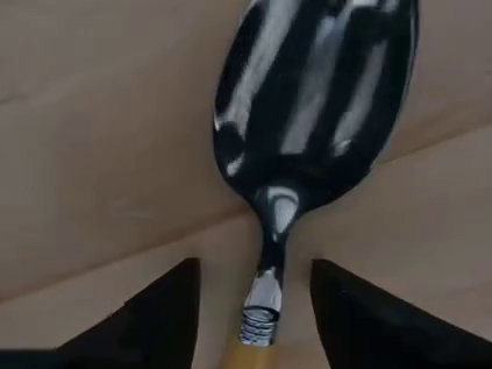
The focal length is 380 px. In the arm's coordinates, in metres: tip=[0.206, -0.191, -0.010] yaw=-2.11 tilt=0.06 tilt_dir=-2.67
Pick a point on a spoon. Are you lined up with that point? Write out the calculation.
Spoon: pixel (309, 86)
Going straight down, the gripper lands at: (260, 278)
Error right in the image ≈ 0.008 m
Error up in the image ≈ 0.054 m
Image right, in the arm's axes = (cos(yaw), sin(yaw)) = (cos(-2.11), sin(-2.11)) = (-0.513, -0.858)
Image up, in the arm's axes = (-sin(yaw), cos(yaw)) = (0.858, -0.513)
Move = error right × image right + error up × image up = 0.008 × (-0.513, -0.858) + 0.054 × (0.858, -0.513) = (0.042, -0.035) m
Target = tip + move = (0.206, -0.191) + (0.042, -0.035) = (0.248, -0.226) m
Length of the move = √(0.042² + (-0.035)²) = 0.055 m
Lined up (within 0.02 m)? 0.055 ≥ 0.02, so no
